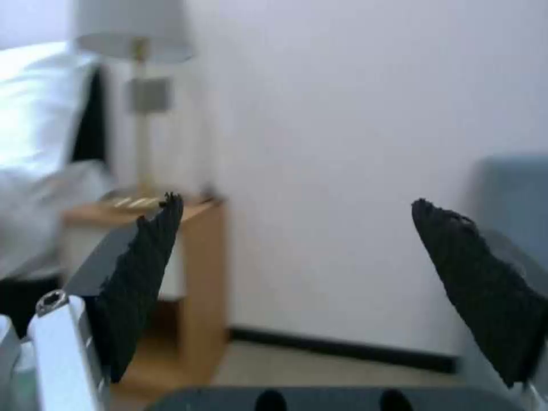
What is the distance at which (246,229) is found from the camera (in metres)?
1.04

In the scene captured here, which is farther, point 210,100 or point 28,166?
point 210,100

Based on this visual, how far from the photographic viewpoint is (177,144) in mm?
1060

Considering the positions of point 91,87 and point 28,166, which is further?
point 91,87

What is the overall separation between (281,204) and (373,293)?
0.40 metres

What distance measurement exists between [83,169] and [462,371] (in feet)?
4.51

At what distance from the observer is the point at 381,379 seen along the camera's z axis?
930 mm

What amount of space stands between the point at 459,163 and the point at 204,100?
2.884 feet

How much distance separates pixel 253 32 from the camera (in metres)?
0.95

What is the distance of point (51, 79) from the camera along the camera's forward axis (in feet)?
3.03

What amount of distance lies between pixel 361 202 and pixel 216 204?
1.621 ft

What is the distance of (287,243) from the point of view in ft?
3.33

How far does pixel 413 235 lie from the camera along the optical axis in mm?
924

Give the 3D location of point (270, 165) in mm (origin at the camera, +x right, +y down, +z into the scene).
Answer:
(-13, -111, 997)

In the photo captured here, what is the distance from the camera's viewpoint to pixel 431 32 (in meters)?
0.84

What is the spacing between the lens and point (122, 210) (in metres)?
0.78

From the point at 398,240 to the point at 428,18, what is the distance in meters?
0.53

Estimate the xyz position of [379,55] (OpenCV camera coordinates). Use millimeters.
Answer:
(340, -366, 882)

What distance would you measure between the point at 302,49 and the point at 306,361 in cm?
81.8

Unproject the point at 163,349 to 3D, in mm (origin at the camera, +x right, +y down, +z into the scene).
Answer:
(-370, 360, 924)
